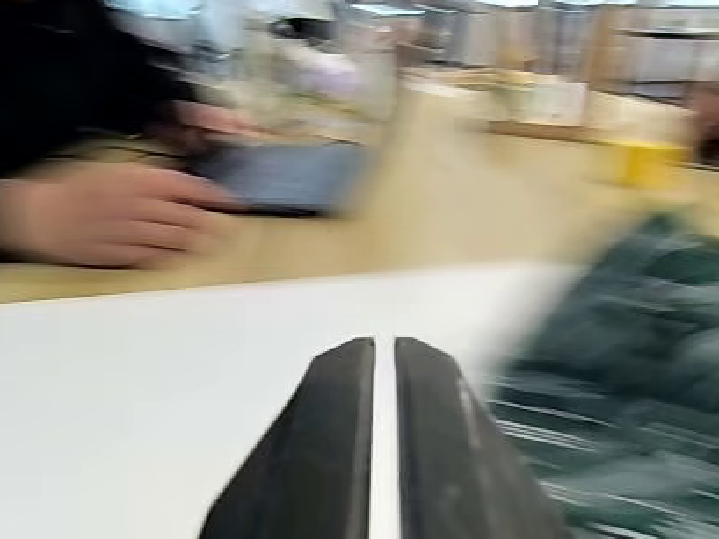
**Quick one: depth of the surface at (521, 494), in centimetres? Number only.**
6.1

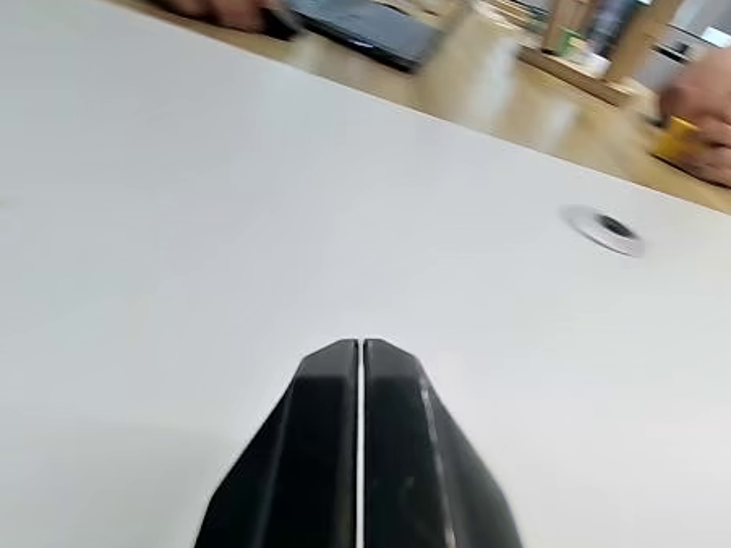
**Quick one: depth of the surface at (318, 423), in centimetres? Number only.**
6.7

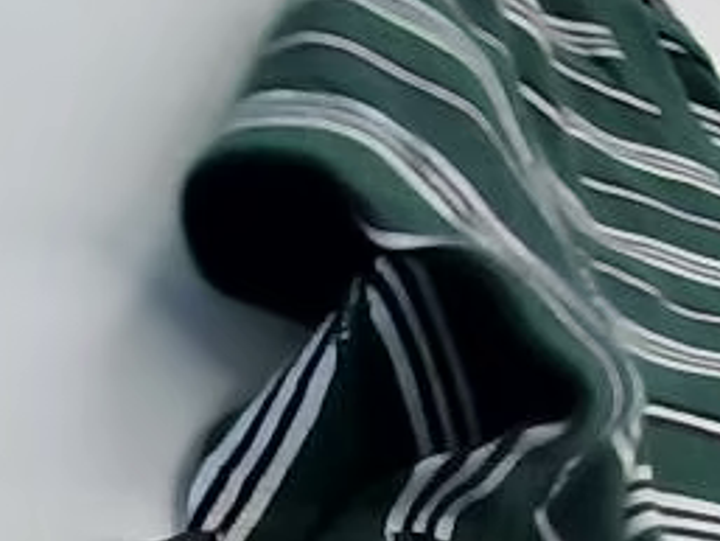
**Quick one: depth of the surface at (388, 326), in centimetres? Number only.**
10.9

